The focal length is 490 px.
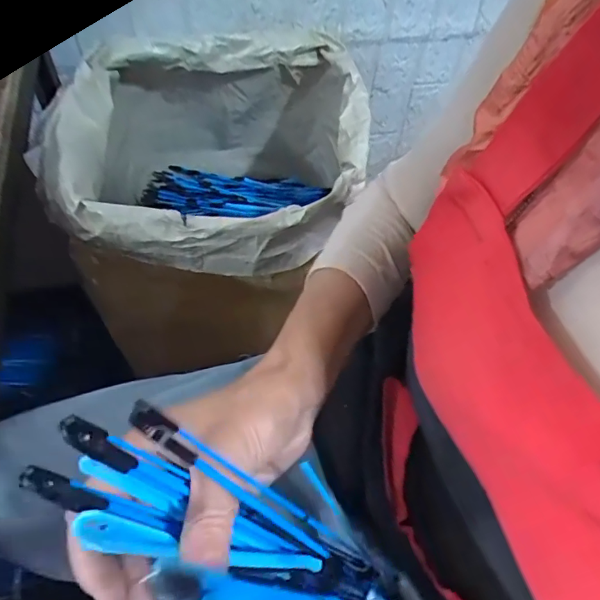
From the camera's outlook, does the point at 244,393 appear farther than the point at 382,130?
No

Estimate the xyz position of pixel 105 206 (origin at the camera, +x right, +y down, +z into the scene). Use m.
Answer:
(-0.172, -0.082, 0.435)

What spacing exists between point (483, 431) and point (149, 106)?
24.40 inches

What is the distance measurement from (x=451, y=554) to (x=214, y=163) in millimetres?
650

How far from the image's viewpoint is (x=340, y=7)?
70.5 centimetres

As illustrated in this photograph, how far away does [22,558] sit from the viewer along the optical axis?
0.355 meters

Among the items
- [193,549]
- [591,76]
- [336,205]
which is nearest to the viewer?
[591,76]

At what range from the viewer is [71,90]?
0.522 meters

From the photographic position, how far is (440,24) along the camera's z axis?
2.543ft

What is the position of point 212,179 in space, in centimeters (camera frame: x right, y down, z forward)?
(-13.7, -18.9, 77.2)

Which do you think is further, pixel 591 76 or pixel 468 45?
pixel 468 45

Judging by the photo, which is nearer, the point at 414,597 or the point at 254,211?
the point at 414,597

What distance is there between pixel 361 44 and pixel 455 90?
202 millimetres

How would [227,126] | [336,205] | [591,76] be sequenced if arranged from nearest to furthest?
[591,76], [336,205], [227,126]

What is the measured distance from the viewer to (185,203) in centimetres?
75.2

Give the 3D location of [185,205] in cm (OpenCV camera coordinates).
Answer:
(-17.4, -14.4, 75.0)

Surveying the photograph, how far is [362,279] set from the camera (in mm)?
365

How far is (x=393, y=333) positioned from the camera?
436 millimetres

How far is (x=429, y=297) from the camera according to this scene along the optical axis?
0.248 meters

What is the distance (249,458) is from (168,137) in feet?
2.004

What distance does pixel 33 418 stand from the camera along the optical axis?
0.360 m

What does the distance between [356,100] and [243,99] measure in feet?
0.532

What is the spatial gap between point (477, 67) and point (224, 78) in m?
0.456
